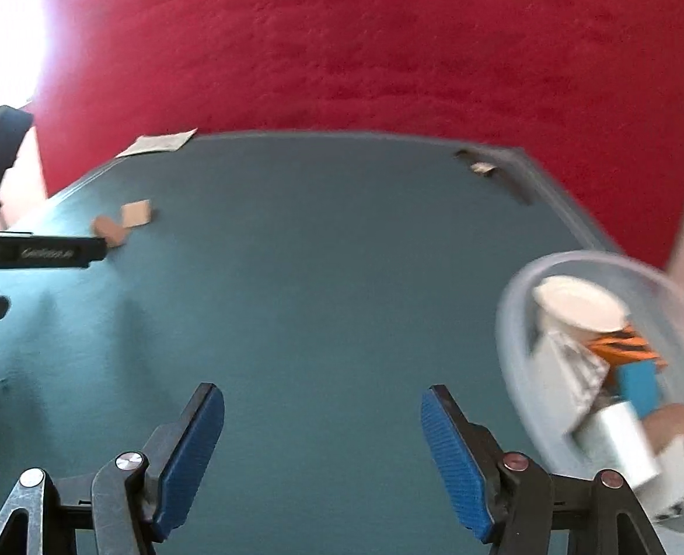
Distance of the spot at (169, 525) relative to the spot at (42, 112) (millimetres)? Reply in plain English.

From the spot at (42, 112) to the spot at (169, 525) it is 1115 mm.

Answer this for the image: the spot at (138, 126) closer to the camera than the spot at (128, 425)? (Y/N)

N

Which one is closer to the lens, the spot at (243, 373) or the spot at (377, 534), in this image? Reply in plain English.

Of the two, the spot at (243, 373) and the spot at (377, 534), the one nearest the camera is the spot at (377, 534).

